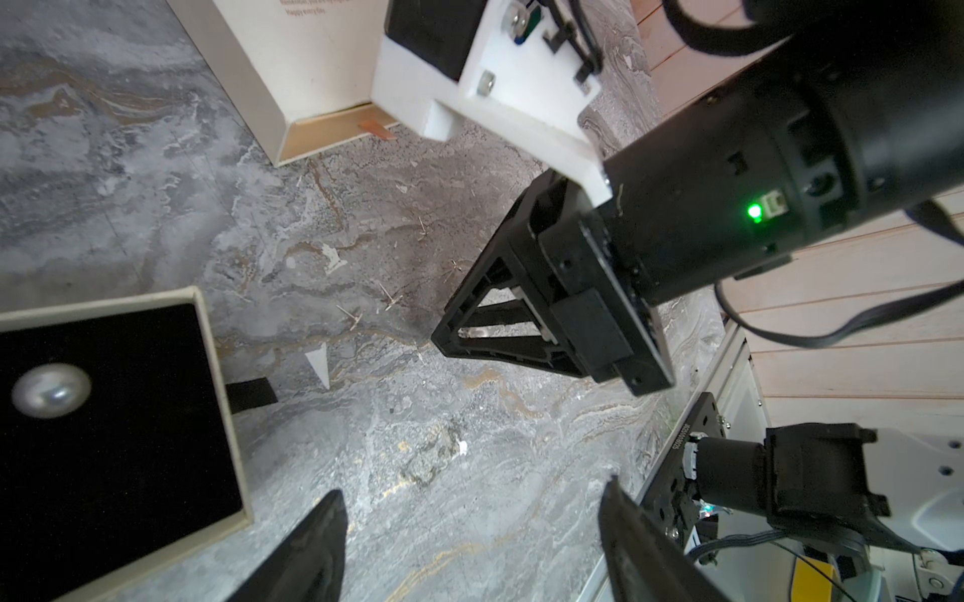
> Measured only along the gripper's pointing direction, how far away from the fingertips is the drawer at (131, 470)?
7 mm
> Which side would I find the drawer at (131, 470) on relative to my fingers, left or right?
left
